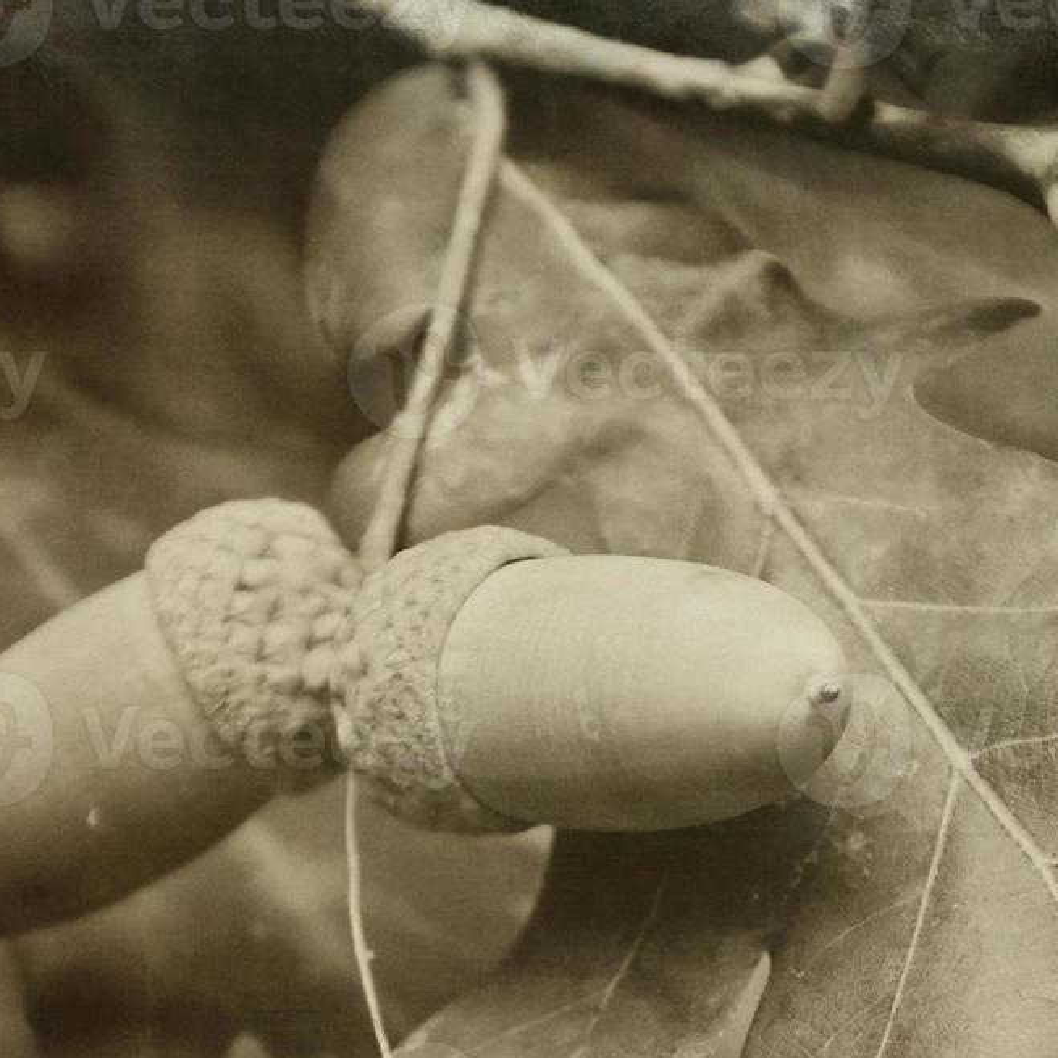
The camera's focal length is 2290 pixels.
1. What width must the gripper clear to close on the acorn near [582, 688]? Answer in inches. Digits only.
0.6
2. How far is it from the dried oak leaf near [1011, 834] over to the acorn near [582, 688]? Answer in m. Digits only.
0.027
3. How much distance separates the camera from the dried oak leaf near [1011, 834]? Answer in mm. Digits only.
130
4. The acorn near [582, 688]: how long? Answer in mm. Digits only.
27
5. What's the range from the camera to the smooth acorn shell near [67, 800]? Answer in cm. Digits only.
13.3
